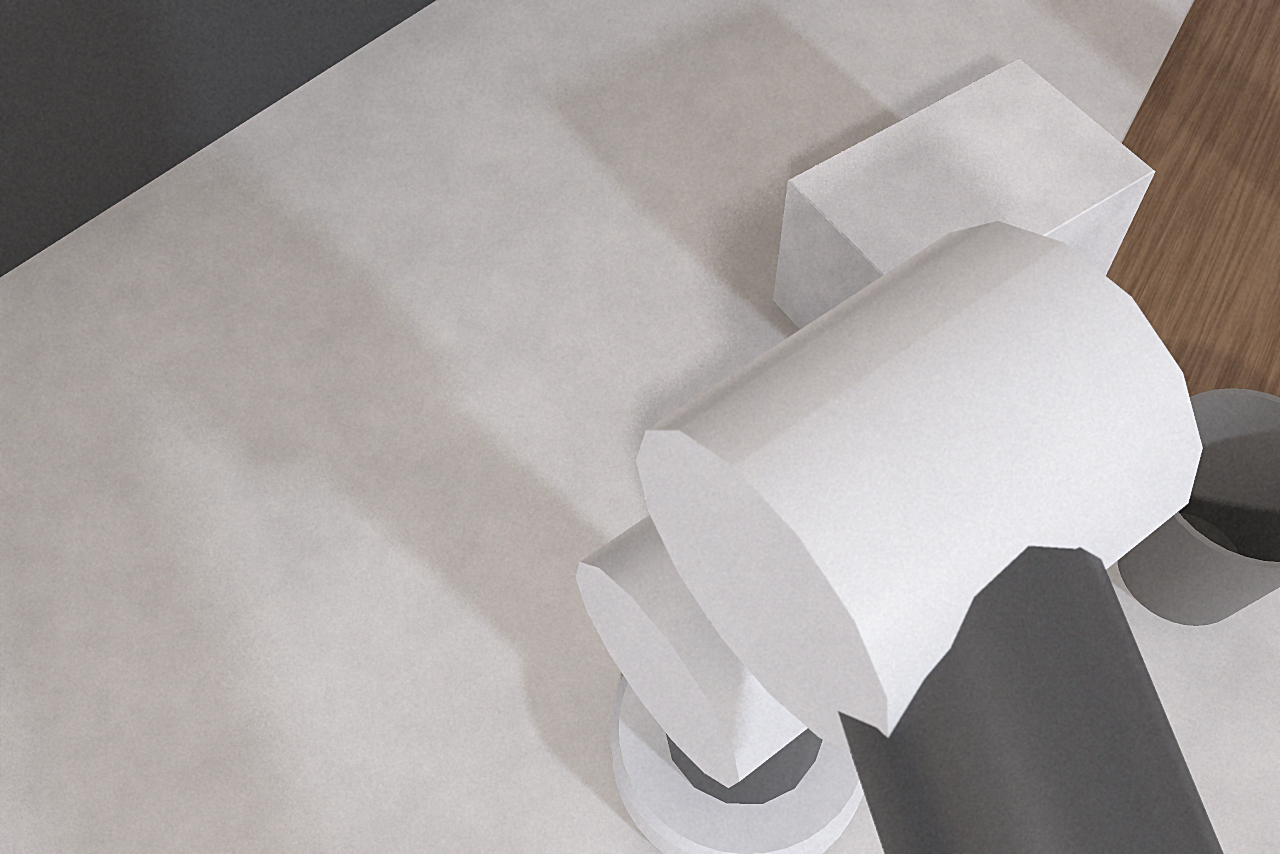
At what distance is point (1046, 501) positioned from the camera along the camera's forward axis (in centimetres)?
26.1

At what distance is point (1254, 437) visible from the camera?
0.582 m

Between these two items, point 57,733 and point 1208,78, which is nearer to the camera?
point 57,733

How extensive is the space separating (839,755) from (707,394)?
301 mm

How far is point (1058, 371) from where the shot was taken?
0.871 feet

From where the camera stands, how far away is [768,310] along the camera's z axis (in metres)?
0.708

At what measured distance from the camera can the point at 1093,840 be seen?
0.795 feet

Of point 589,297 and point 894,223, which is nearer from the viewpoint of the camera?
point 894,223

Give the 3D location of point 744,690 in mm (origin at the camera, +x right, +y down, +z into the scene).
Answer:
(31, 79, 377)

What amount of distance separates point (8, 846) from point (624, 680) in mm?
283

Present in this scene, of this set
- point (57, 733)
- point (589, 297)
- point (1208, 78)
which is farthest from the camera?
point (1208, 78)

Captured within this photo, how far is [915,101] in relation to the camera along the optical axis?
2.603 ft

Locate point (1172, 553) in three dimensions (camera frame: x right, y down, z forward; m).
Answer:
(0.234, 0.056, 0.553)

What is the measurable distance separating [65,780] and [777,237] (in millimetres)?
466

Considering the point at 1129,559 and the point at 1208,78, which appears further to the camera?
the point at 1208,78

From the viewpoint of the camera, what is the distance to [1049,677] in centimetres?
25.2

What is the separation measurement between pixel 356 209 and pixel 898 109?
34.1 centimetres

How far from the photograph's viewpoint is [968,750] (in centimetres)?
25.1

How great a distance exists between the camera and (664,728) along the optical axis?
44.5 cm

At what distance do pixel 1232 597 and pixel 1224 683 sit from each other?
0.054 metres

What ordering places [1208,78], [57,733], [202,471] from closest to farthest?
[57,733], [202,471], [1208,78]

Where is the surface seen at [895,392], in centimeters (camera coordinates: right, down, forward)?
(5.3, -0.7, 26.1)

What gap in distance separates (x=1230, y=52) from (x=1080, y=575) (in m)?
0.675
